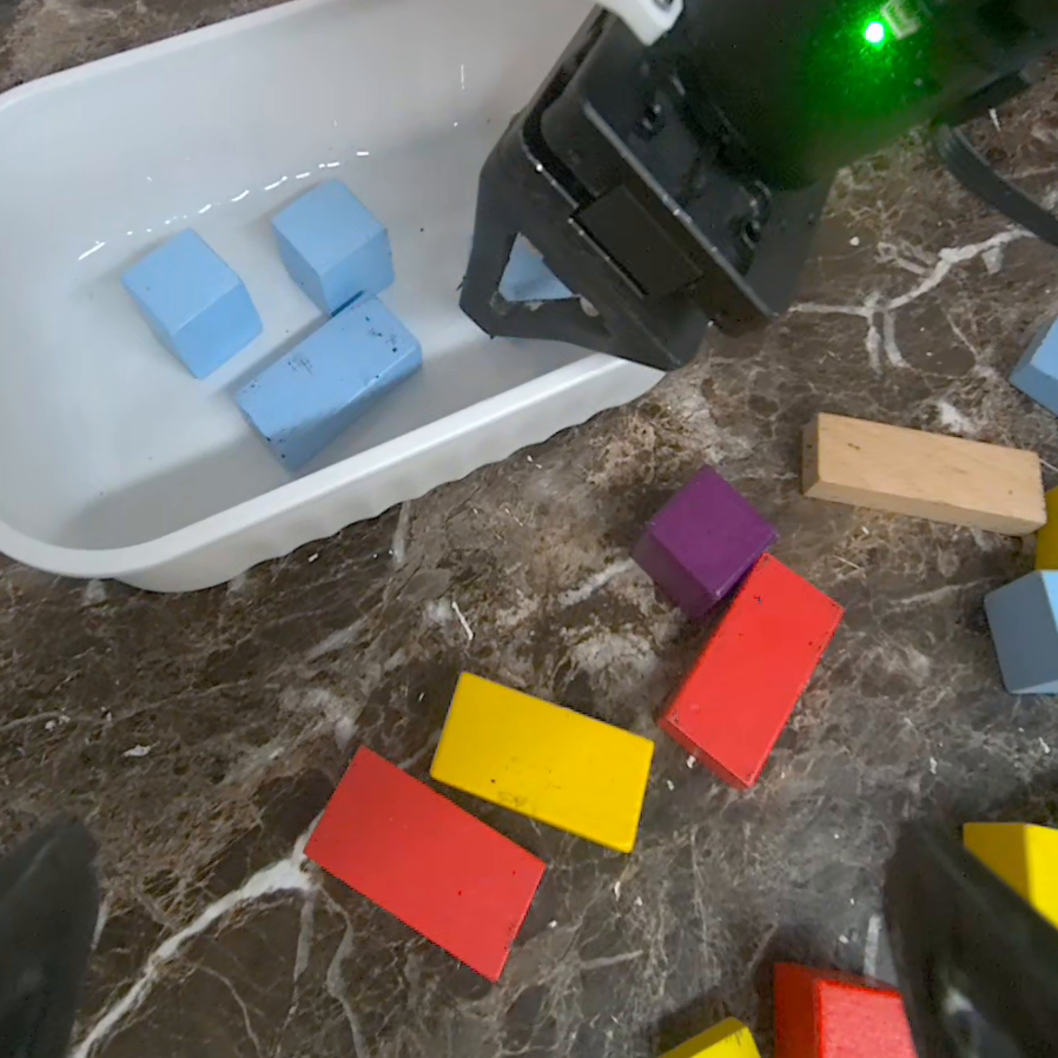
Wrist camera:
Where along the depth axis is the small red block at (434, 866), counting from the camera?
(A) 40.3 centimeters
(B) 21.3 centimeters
B
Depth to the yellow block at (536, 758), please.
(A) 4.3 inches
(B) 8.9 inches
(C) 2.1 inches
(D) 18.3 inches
B
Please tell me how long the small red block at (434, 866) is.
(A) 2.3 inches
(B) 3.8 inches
A
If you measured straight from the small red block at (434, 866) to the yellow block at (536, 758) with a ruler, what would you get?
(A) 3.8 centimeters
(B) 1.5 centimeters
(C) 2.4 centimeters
A
